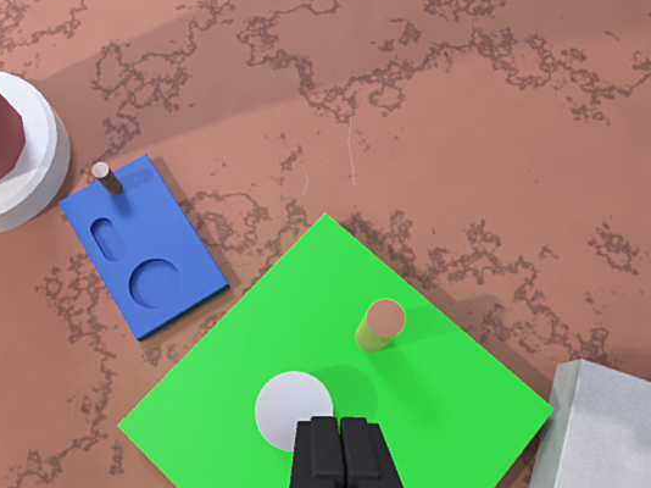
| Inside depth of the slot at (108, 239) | 0.005 metres |
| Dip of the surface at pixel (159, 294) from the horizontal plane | 0 deg |
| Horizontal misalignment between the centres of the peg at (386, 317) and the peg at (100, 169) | 0.156 metres |
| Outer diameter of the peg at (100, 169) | 0.008 metres |
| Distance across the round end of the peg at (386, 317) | 0.015 metres |
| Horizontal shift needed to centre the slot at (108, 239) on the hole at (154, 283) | 0.035 metres |
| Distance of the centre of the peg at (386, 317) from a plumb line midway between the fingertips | 0.053 metres |
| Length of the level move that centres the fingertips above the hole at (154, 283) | 0.113 metres |
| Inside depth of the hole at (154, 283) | 0.004 metres |
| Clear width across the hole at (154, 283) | 0.027 metres |
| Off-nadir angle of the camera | 19 deg |
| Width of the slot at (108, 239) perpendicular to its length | 0.012 metres |
